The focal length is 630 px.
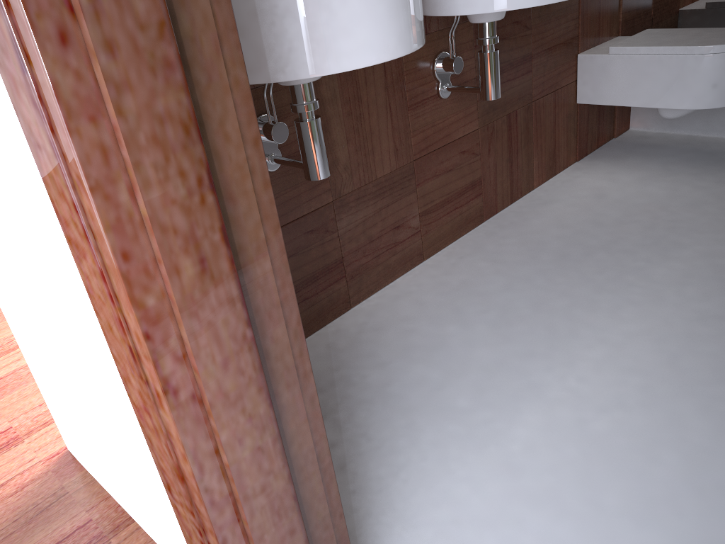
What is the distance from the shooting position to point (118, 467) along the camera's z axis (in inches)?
41.3

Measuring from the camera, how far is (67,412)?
3.81 ft

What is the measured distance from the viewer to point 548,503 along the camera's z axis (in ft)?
3.49

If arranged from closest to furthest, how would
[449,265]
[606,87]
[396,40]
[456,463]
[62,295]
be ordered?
[62,295], [396,40], [456,463], [449,265], [606,87]

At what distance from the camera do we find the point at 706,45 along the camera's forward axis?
6.49ft

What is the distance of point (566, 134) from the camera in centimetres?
235

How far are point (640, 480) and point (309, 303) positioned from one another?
2.78 ft

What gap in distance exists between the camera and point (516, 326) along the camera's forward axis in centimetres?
153

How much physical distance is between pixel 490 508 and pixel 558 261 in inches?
35.8

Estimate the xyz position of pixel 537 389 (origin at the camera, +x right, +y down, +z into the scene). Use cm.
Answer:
(37, 25, 132)

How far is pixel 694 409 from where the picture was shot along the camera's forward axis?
3.96 feet

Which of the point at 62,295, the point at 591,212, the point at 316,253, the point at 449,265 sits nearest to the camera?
the point at 62,295

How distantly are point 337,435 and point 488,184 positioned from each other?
1.09 m

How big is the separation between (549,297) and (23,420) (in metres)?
1.32

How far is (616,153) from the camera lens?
2.49 m

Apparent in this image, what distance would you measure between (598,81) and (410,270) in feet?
3.44

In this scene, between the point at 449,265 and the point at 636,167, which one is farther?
the point at 636,167

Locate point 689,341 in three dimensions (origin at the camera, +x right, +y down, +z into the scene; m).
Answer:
(0.72, 0.15, 1.39)

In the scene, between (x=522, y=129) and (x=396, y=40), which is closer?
(x=396, y=40)

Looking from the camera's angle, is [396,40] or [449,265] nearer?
[396,40]

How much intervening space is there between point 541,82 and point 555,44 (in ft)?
0.47

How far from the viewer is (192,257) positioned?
0.51 metres

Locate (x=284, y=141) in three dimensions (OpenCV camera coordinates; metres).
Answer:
(-0.17, -0.28, 1.34)
